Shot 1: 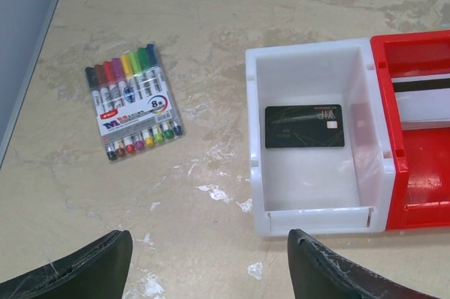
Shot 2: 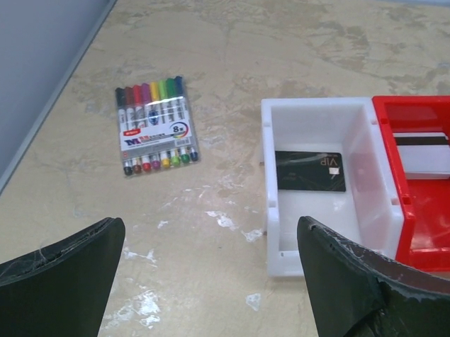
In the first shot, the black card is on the right.
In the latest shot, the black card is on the right.
